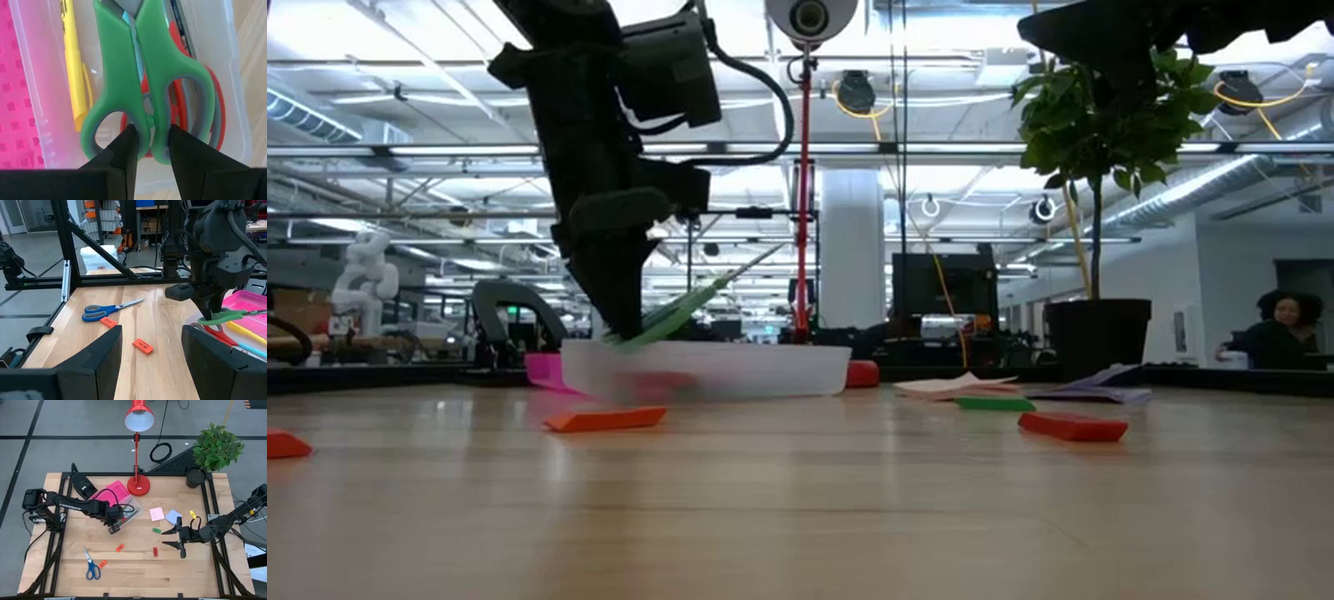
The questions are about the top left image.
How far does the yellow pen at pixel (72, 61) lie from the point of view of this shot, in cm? ~13.7cm.
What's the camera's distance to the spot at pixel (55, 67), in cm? ~13.7cm.
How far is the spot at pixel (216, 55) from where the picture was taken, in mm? ~141mm.
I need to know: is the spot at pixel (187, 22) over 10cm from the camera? Yes.
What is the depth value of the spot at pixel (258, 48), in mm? ~138mm.
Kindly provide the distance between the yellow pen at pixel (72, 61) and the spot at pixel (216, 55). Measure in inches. ~4.4in.
